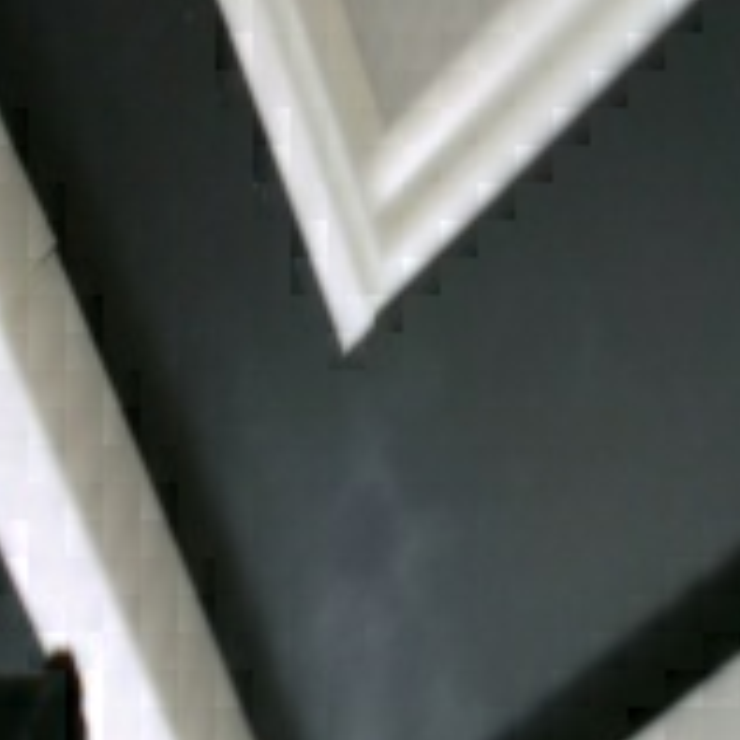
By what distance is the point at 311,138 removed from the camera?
12.8cm

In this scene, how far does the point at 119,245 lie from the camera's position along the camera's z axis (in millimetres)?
197

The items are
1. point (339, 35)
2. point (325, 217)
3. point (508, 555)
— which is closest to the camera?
point (325, 217)

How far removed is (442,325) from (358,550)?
1.75 inches

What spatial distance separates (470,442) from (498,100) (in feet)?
0.269

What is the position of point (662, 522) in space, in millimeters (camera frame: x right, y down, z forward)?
(82, 24, 204)

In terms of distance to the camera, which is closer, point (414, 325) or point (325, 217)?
point (325, 217)

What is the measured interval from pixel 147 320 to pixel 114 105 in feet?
0.107

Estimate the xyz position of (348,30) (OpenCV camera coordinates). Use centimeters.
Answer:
(-0.5, -4.7, 17.9)

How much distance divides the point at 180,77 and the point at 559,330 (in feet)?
0.343

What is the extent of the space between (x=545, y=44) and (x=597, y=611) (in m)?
0.114

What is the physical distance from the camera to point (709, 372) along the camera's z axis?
19.5cm

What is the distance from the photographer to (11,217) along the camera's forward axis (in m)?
0.184

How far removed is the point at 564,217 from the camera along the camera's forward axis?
0.189 meters

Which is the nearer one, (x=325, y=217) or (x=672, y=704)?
(x=325, y=217)

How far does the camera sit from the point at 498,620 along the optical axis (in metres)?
0.213

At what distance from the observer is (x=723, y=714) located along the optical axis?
0.665 feet

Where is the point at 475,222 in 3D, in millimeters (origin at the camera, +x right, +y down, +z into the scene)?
(27, -22, 190)

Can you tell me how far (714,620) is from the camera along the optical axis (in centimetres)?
20.9

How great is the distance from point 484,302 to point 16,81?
12.3 cm

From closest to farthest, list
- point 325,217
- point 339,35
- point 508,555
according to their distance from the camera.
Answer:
point 325,217, point 339,35, point 508,555

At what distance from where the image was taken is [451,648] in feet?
0.707

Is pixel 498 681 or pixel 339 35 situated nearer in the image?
pixel 339 35
